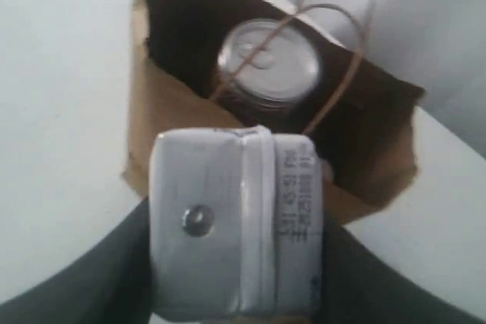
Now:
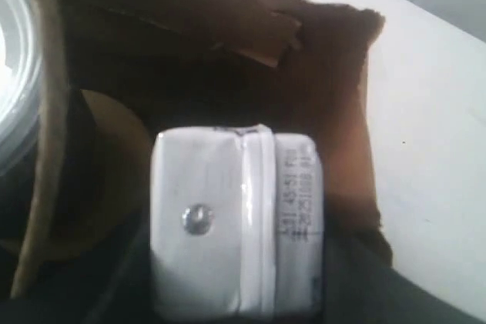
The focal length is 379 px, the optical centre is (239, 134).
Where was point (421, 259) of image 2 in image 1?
[429, 289]
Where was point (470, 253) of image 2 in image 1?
[466, 295]
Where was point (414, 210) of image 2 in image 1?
[427, 254]
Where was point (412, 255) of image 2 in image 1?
[422, 285]
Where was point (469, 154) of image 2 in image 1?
[472, 226]
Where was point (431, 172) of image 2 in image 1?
[443, 231]
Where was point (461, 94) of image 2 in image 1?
[470, 183]
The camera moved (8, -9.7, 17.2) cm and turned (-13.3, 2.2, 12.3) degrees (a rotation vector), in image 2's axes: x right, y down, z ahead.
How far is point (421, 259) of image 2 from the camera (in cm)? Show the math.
In image 1: (429, 289)
Lens distortion: small
With the camera's turn undone = (429, 289) rotated by (13.3, -2.2, -12.3) degrees = (420, 154)
Parallax in y = 154 - 259 = -105 px
Pixels from centre = 154 - 134 = 20 px
Depth = (focal length * move down - pixels from centre * move ahead) / parallax = (379 * (-9.7) - 20 * 17.2) / (-105) = (-3676.3 - 344) / (-105) = -4020.3 / (-105) = 38.3 cm
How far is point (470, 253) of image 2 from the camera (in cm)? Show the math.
In image 1: (466, 295)
Lens distortion: small
With the camera's turn undone = (466, 295) rotated by (13.3, -2.2, -12.3) degrees = (453, 152)
Parallax in y = 152 - 253 = -101 px
Pixels from centre = 152 - 134 = 18 px
Depth = (focal length * move down - pixels from centre * move ahead) / parallax = (379 * (-9.7) - 18 * 17.2) / (-101) = (-3676.3 - 309.6) / (-101) = -3985.9 / (-101) = 39.5 cm
